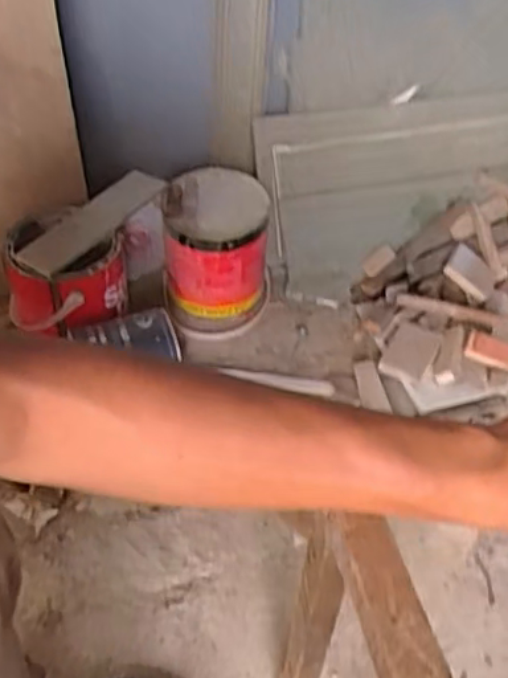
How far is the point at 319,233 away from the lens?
113.2 centimetres

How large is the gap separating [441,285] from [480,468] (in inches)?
30.89

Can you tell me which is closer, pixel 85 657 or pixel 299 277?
pixel 85 657

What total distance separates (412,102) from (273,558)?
27.81 inches

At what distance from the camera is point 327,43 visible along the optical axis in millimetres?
1134

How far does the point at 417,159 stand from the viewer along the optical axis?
1.15 metres

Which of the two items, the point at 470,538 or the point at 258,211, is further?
the point at 258,211

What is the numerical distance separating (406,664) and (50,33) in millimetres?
884

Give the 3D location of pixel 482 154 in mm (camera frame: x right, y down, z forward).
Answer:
(363, -294, 1190)

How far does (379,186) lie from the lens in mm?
1131

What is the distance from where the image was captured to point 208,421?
347 millimetres

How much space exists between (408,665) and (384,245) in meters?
0.83

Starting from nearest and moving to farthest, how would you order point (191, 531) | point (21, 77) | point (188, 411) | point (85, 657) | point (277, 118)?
1. point (188, 411)
2. point (85, 657)
3. point (191, 531)
4. point (21, 77)
5. point (277, 118)

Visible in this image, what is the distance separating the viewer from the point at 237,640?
0.77 meters

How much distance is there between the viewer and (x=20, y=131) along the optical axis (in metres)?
0.97

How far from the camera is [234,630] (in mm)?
775

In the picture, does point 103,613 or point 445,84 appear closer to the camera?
point 103,613

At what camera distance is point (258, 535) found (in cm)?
84.9

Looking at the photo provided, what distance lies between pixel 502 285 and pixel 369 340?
26.9 centimetres

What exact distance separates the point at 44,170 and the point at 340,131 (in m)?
0.43

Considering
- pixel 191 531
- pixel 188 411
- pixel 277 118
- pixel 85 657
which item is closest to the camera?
pixel 188 411

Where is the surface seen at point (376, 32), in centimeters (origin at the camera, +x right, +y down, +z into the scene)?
(18.4, -46.2, 112.4)

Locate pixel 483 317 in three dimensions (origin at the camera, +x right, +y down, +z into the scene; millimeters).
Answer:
(322, -31, 1049)
